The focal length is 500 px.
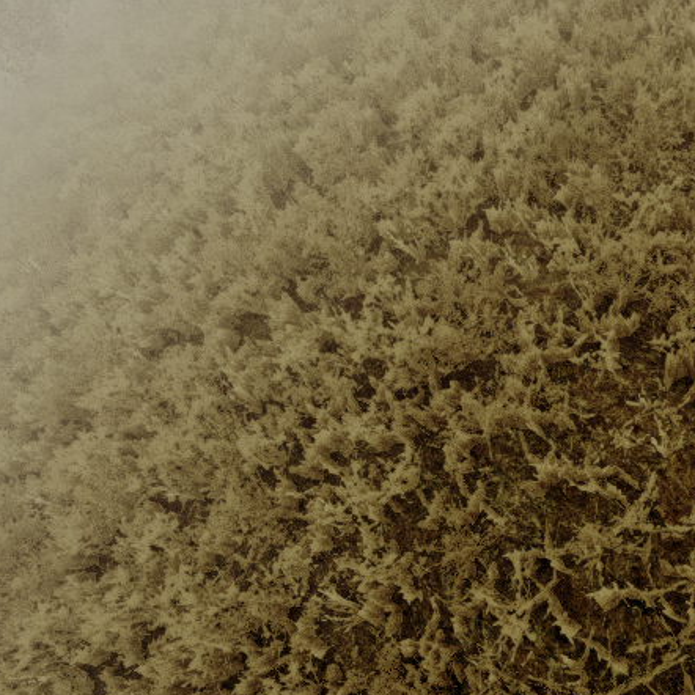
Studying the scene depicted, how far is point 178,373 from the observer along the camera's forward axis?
5.67 meters

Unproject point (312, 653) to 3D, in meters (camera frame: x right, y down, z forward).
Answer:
(-0.23, 2.16, 3.71)

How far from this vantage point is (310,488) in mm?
4561

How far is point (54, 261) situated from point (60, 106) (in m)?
4.80

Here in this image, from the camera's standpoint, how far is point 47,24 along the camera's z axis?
13540 millimetres

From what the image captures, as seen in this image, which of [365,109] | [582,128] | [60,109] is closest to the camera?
[582,128]

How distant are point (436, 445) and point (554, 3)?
506cm

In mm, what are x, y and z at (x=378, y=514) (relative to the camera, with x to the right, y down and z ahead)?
(258, 1294, 3969)

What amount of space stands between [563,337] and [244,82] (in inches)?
246

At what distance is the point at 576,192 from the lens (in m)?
4.10

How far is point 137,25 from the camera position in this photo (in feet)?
40.3

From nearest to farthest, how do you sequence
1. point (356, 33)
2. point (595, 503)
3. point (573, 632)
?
point (573, 632) < point (595, 503) < point (356, 33)

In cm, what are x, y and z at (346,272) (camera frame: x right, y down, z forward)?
(1, -76, 507)

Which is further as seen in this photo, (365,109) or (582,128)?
(365,109)

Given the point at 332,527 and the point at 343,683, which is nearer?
the point at 343,683

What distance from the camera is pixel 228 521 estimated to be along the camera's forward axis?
436 cm

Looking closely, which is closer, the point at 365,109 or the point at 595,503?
the point at 595,503

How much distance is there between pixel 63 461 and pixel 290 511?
2.71 metres

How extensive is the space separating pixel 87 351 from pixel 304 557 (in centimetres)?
408

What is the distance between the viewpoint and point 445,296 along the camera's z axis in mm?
4348

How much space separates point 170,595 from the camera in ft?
14.2

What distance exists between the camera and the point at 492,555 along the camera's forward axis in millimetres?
3548

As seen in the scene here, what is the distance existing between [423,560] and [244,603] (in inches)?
57.5
